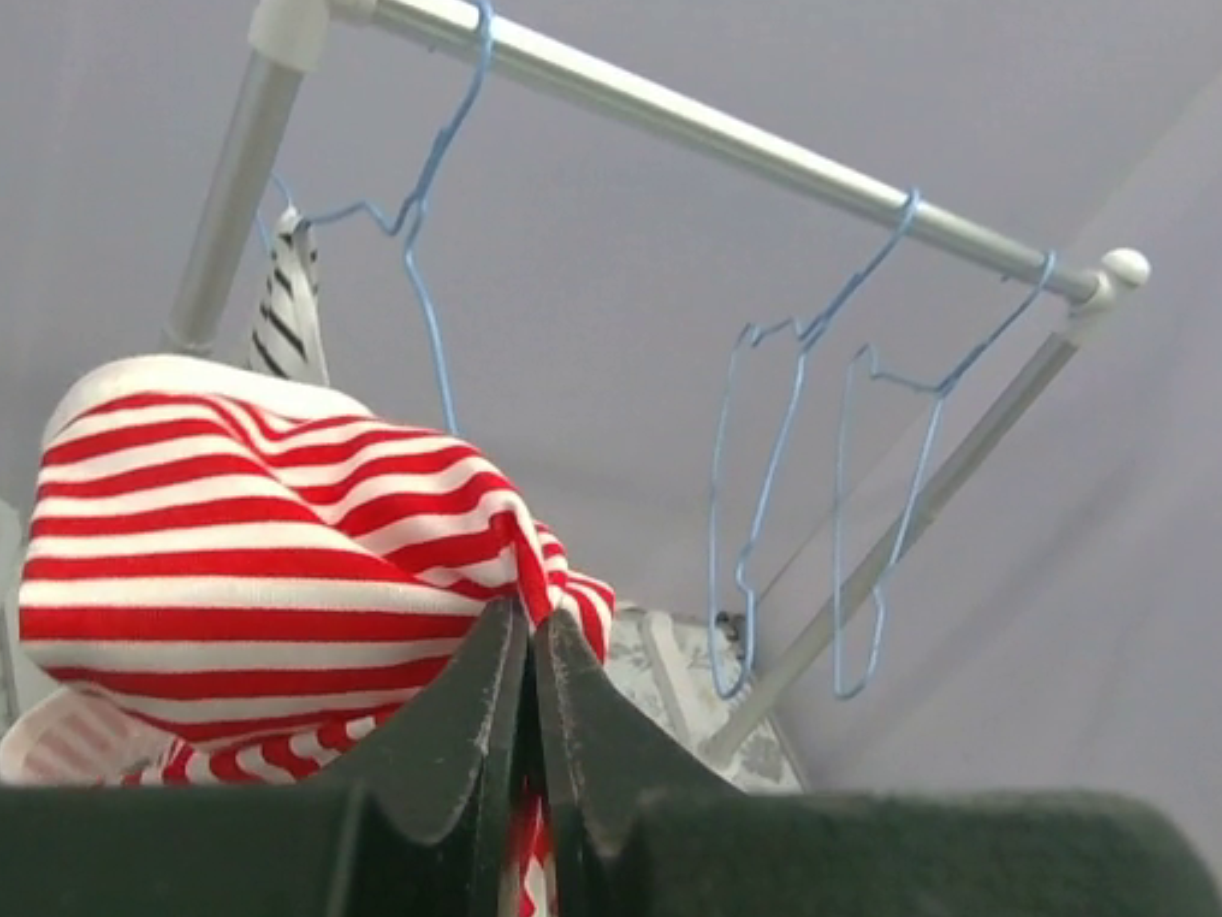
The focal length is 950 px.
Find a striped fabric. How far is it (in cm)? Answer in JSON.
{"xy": [260, 564], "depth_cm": 14.3}
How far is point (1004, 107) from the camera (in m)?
0.751
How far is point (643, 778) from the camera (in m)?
0.081
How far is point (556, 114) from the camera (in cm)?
67.1
